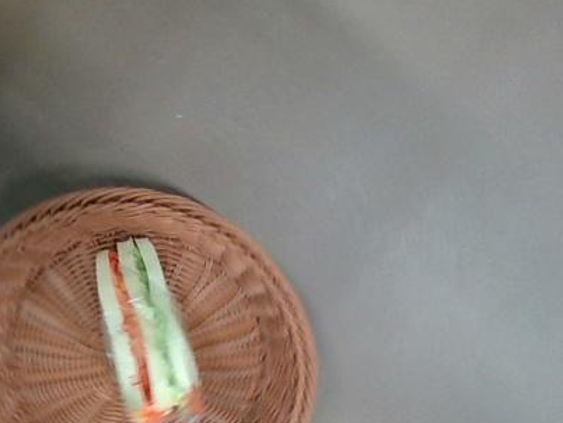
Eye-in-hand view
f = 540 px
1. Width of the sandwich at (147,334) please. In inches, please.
about 2.0 in
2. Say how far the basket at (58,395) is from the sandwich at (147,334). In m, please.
about 0.147 m
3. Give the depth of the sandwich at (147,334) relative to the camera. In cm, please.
about 37.2 cm
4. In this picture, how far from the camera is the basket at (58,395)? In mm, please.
about 470 mm
